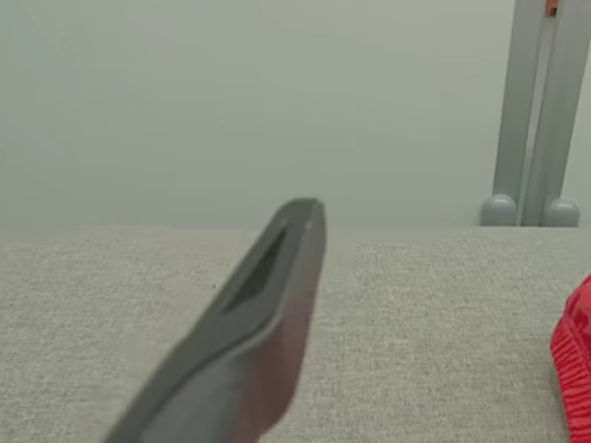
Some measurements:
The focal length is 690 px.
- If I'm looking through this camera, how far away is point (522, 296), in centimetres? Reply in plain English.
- Estimated at 35.4 cm.
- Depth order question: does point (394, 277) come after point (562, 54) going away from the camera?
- No
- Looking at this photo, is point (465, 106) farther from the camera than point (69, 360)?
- Yes
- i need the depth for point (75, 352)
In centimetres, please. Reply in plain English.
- Its depth is about 33.5 cm.
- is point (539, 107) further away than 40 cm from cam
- Yes
